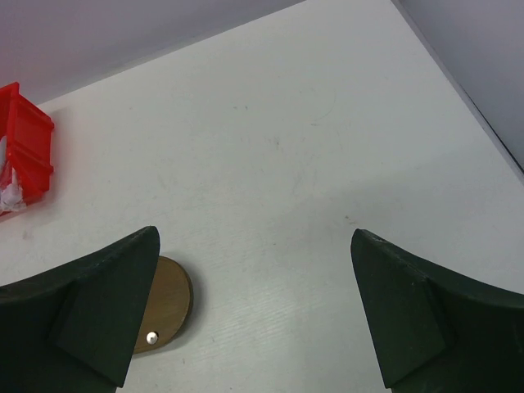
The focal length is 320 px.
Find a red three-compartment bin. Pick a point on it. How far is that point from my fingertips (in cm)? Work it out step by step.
Where the fingertips would meet: at (253, 236), depth ≈ 14.9 cm
Red three-compartment bin: at (29, 147), depth ≈ 46.2 cm
Forward = object depth - fingertip depth = 46.2 - 14.9 = 31.3 cm
Right of the fingertips ≈ -33.2 cm
Down from the fingertips ≈ -8.8 cm
Straight-line distance = √(forward² + right² + down²) = √(31.3² + (-33.2)² + (-8.8)²) = 46.5 cm
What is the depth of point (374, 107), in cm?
41.4
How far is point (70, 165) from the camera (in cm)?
49.6
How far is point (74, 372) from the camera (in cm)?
8.1
